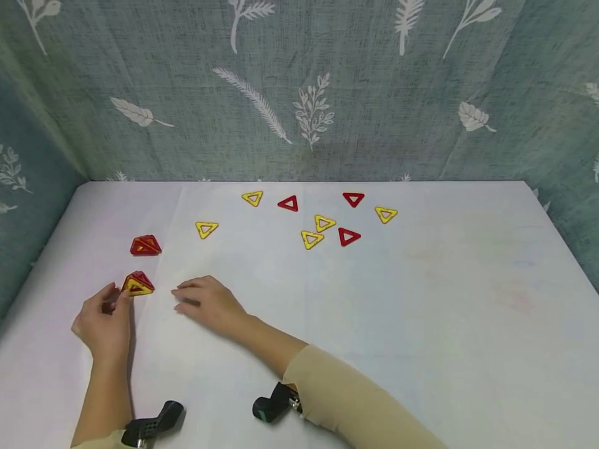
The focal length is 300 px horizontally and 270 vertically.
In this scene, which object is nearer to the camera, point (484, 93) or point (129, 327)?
point (129, 327)

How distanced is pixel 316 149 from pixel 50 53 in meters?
0.465

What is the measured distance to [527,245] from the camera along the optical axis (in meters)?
0.581

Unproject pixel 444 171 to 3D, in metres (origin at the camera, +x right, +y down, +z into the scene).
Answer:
(0.317, -0.129, 0.667)

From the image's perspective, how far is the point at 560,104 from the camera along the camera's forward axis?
0.545 m

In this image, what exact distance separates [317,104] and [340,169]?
0.540 ft

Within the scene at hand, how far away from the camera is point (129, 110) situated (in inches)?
21.48

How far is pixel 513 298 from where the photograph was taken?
1.673ft

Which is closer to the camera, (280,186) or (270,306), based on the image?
(270,306)

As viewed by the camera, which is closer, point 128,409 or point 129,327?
point 128,409

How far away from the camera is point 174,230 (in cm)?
59.2

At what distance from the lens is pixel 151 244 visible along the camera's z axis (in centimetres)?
55.5

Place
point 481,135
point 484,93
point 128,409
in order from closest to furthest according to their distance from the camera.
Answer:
1. point 128,409
2. point 484,93
3. point 481,135

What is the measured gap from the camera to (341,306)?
49.8cm

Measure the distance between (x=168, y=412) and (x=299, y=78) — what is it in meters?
0.576

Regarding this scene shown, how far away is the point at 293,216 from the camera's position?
620 millimetres

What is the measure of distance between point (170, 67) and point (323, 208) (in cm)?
38.8

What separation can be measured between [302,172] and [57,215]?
50.9 cm

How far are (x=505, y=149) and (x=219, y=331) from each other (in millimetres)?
672

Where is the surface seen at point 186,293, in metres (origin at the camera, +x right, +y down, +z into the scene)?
(-0.182, 0.123, 0.483)

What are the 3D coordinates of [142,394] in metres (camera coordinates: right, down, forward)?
(-0.225, 0.269, 0.427)

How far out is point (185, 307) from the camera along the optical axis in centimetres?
47.5

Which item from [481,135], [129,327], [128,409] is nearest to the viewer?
[128,409]
